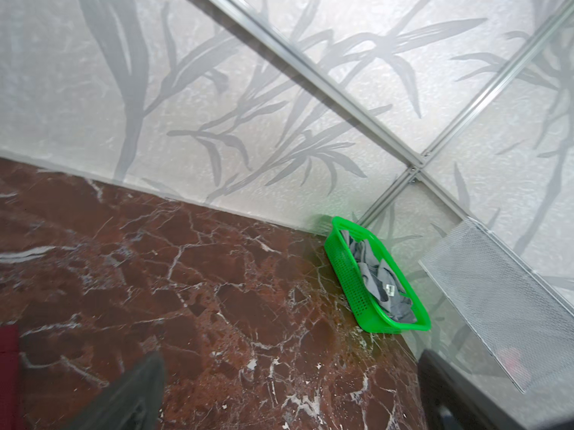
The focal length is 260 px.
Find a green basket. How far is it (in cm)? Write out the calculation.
Position in the image: (372, 319)
Edge pixels: (332, 221), (401, 331)
Size in pixels = sqrt((401 - 332)^2 + (331 - 221)^2) = 130 px
Actual size ≈ 34.4 cm
Distance from the camera = focal length * actual size / size in pixels = 260 * 34.4 / 130 = 68.8 cm
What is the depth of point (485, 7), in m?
0.612
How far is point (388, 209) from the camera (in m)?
0.984
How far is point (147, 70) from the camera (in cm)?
45.8
